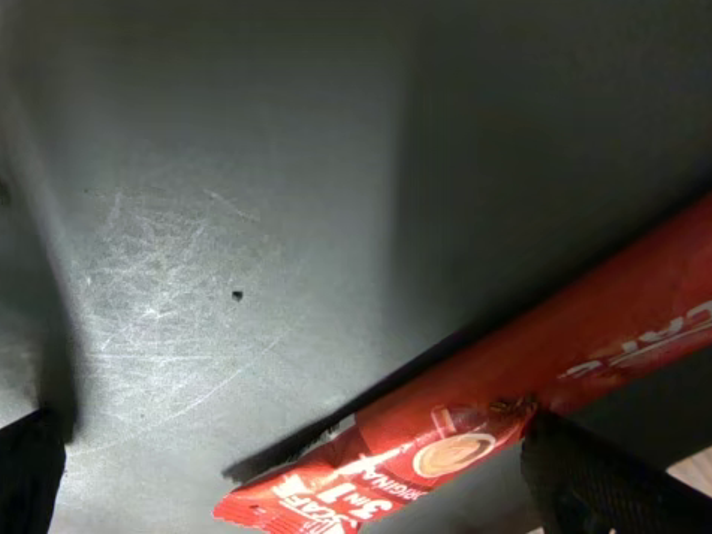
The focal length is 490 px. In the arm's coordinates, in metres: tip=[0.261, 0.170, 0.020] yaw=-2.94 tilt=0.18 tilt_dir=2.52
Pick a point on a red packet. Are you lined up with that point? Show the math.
Red packet: pixel (672, 295)
Going straight down, the gripper lands at: (282, 421)
Error right in the image ~ 0.060 m
Error up in the image ~ 0.036 m
Image right, in the arm's axes = (cos(yaw), sin(yaw)) = (cos(-2.94), sin(-2.94)) = (-0.980, -0.200)
Image up, in the arm's axes = (-sin(yaw), cos(yaw)) = (0.200, -0.980)
Move = error right * image right + error up * image up = 0.060 * (-0.980, -0.200) + 0.036 * (0.200, -0.980) = (-0.052, -0.047) m
New position = tip + move = (0.261, 0.170) + (-0.052, -0.047) = (0.209, 0.123) m
Distance to move = sqrt((-0.052)**2 + (-0.047)**2) = 0.070 m
Lined up (within 0.02 m)? 0.070 >= 0.02, so no
